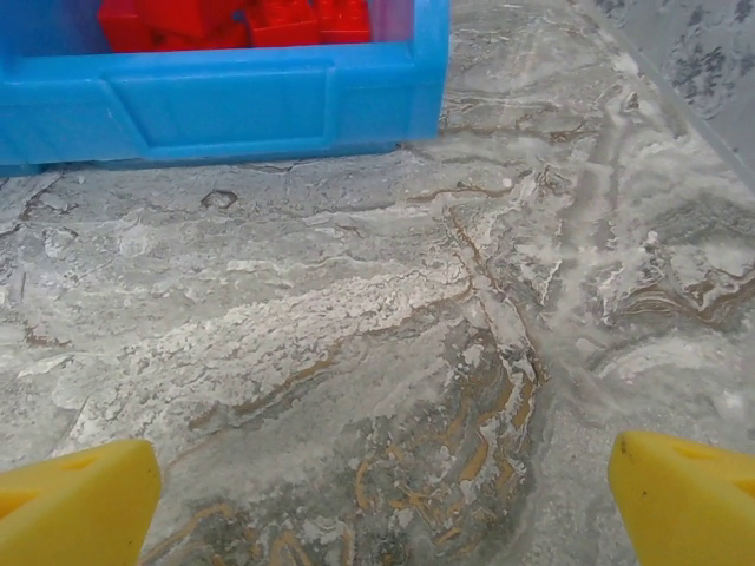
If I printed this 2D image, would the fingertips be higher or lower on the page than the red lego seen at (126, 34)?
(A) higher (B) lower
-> (B) lower
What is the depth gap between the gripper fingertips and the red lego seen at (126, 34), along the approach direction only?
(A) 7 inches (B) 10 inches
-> (A) 7 inches
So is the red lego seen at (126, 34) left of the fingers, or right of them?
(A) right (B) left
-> (B) left
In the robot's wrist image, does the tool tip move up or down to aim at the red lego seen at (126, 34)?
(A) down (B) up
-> (B) up
